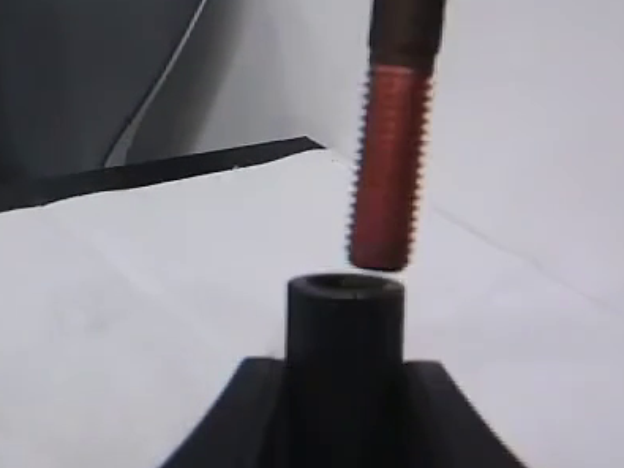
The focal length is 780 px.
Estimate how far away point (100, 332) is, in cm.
52.2
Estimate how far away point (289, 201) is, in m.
0.780
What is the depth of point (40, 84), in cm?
105.1
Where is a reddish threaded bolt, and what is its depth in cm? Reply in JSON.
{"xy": [386, 198], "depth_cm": 9.8}
